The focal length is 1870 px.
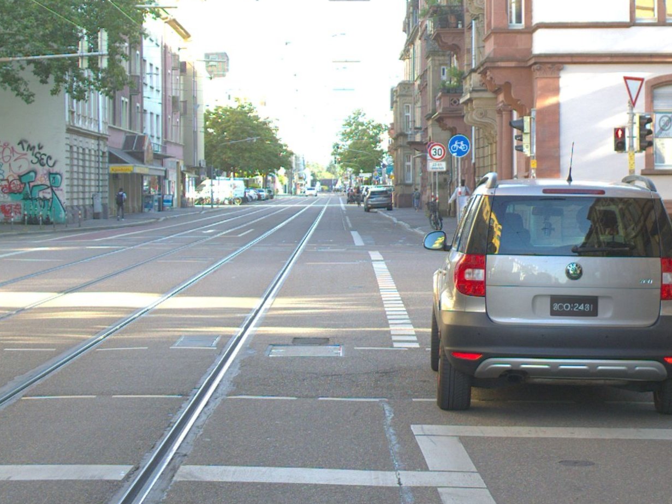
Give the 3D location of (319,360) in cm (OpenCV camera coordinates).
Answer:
(-15, 97, 1691)

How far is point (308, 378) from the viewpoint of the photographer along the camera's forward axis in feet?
50.7

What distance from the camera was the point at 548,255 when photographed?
1232 cm

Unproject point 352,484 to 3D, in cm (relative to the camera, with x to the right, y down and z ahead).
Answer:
(9, 123, 1000)

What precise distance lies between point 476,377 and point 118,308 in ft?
40.4

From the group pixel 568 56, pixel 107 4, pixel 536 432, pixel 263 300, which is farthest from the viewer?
pixel 107 4

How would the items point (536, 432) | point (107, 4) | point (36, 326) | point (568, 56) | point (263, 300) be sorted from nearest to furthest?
point (536, 432) < point (36, 326) < point (263, 300) < point (568, 56) < point (107, 4)

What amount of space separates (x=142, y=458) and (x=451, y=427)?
256 centimetres

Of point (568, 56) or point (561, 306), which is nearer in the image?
point (561, 306)

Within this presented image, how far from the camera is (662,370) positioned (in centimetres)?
1228

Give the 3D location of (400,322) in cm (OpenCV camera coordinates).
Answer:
(72, 78, 2097)

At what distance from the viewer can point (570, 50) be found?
158 ft

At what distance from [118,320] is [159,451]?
10956 mm

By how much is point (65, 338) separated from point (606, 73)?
30672 mm

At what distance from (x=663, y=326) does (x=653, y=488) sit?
2479mm

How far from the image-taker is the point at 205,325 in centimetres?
2114

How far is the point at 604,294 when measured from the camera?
1235 cm

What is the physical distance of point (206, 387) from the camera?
14671 mm

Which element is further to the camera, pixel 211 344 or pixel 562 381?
pixel 211 344

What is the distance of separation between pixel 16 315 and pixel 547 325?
12638 mm

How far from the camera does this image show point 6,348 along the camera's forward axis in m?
18.6

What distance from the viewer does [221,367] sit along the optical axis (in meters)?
16.2

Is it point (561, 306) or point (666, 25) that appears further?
point (666, 25)
